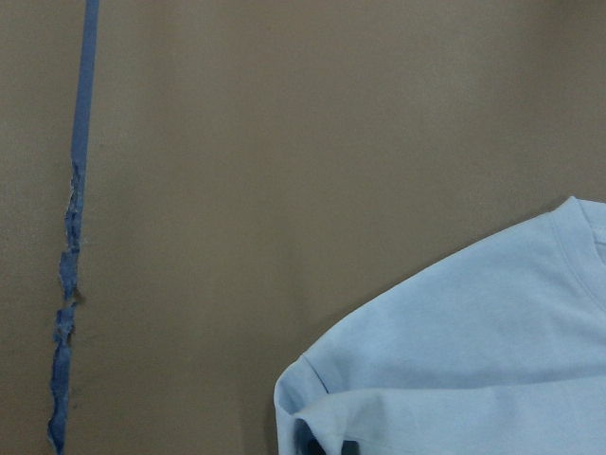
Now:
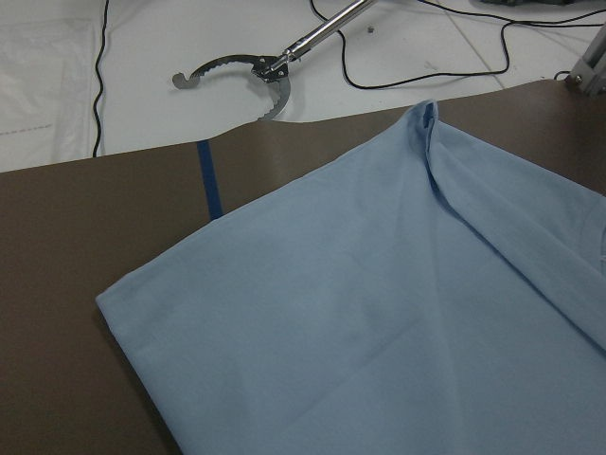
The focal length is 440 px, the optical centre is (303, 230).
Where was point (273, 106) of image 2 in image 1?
out of view
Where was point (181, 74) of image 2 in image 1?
out of view
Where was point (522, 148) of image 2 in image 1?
out of view
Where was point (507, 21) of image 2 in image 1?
out of view
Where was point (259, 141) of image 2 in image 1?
out of view
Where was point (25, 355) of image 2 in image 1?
out of view
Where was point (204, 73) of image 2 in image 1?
out of view
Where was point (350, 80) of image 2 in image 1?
out of view
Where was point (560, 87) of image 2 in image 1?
out of view
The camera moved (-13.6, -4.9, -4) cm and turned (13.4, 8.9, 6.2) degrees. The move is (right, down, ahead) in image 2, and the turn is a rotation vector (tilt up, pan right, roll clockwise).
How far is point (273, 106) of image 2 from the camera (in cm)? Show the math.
Same point in image 1: out of view, so can't triangulate
Estimated depth ≈ 56.2 cm
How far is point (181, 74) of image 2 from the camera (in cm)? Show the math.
Same point in image 1: out of view, so can't triangulate
Estimated depth ≈ 56.4 cm
